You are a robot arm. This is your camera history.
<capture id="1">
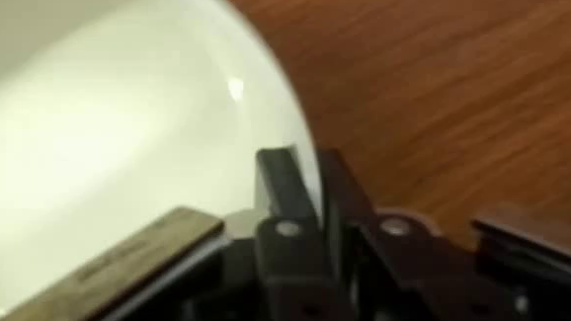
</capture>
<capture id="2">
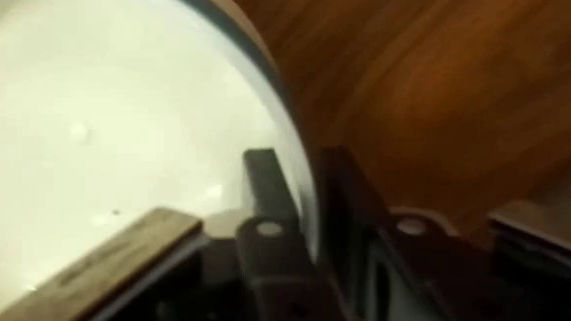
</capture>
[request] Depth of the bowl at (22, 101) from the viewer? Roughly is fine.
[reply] Approximately 184mm.
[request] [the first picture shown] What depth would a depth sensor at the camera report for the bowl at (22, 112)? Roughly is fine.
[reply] 194mm, roughly.
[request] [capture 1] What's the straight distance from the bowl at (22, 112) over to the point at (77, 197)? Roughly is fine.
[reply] Roughly 29mm.
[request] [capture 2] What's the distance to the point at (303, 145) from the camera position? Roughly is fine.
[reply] Roughly 147mm from the viewpoint.
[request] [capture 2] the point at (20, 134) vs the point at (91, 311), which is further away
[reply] I'd go with the point at (20, 134).
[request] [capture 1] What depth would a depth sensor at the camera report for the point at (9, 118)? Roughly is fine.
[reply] Looks like 194mm.
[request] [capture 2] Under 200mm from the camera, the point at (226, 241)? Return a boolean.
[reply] true
